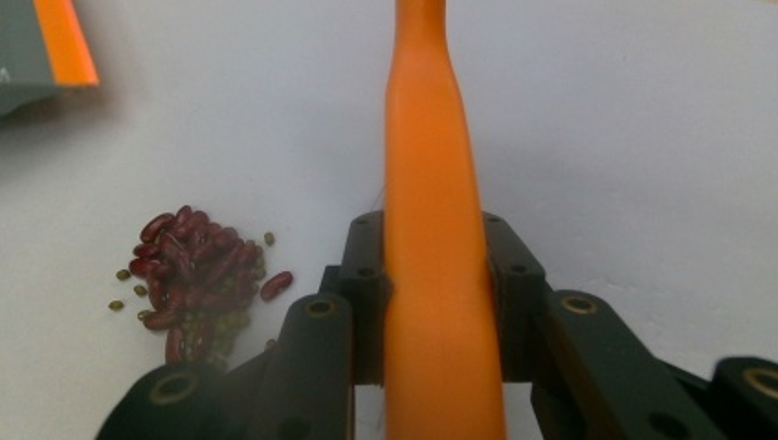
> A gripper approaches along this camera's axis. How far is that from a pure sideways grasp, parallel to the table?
Approximately 59 degrees
